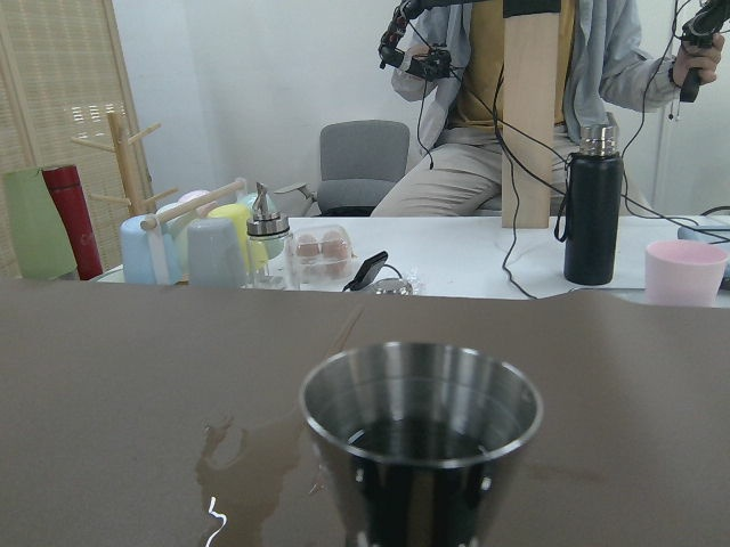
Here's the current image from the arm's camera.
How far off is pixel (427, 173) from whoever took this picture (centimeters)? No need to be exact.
Looking through the camera, pixel (427, 173) is about 138 cm away.
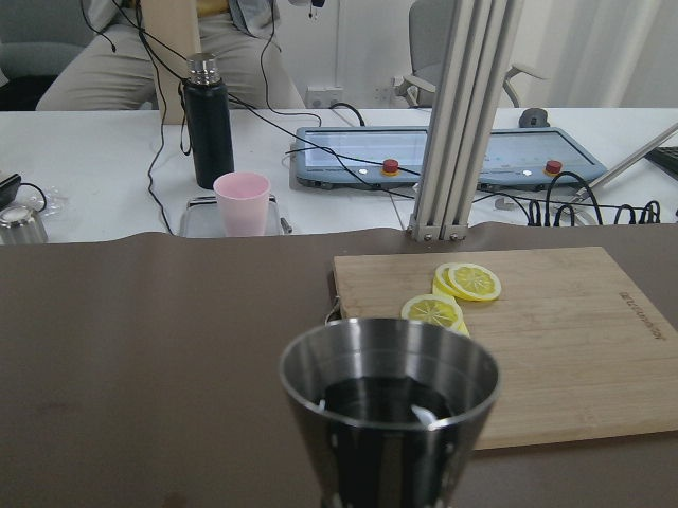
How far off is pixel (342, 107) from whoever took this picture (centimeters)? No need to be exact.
Looking through the camera, pixel (342, 107) is about 123 cm away.
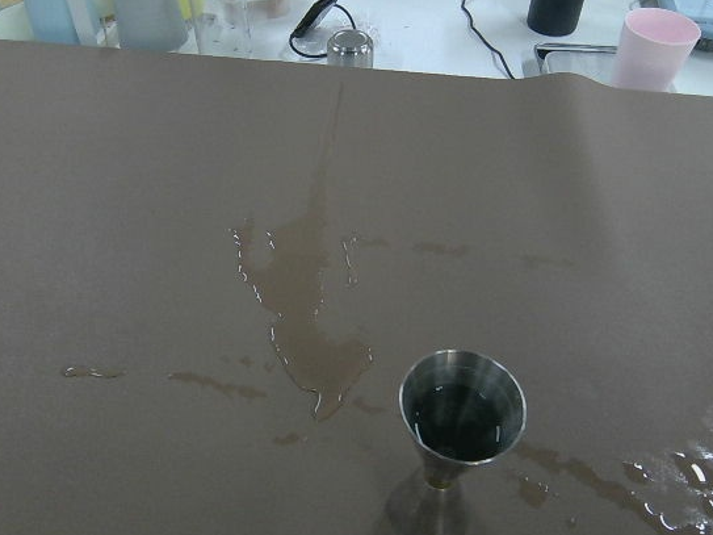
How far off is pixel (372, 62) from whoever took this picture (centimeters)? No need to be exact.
Looking through the camera, pixel (372, 62) is about 75 cm away.
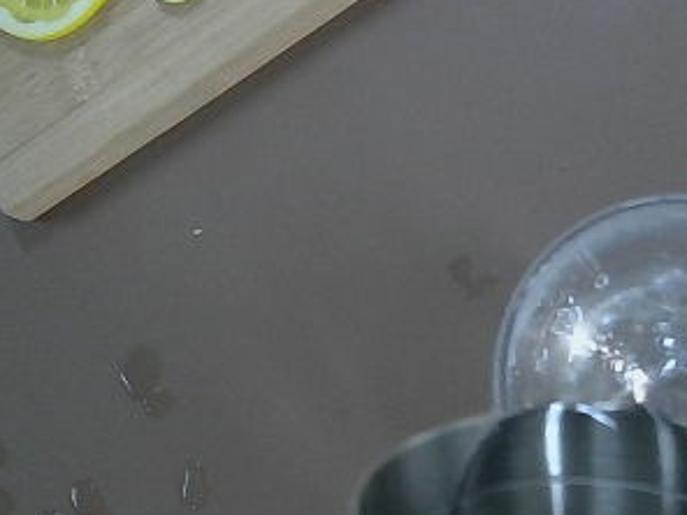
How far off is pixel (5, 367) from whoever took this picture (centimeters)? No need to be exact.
Looking through the camera, pixel (5, 367) is about 44 cm away.
